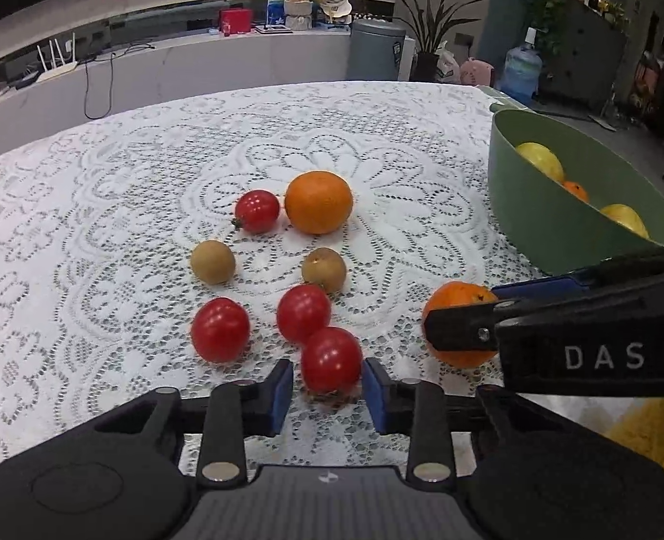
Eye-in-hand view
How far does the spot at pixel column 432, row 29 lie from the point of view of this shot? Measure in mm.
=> 1688 millimetres.
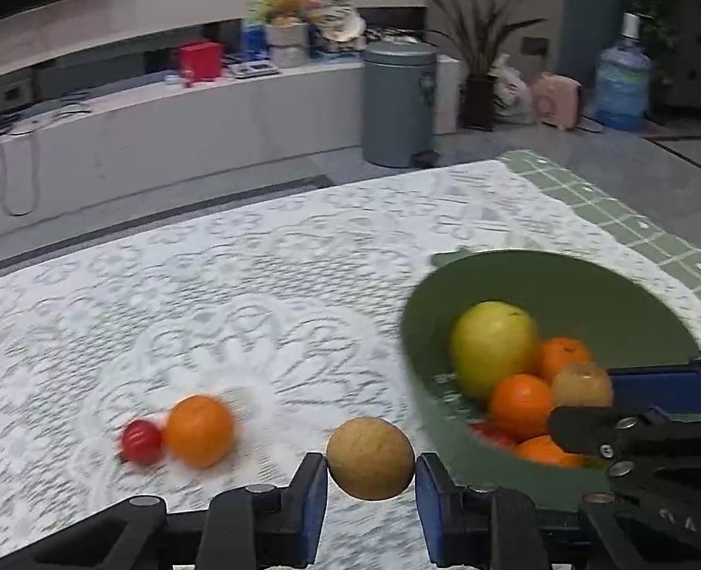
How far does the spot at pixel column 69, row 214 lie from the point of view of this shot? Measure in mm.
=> 1596 millimetres.
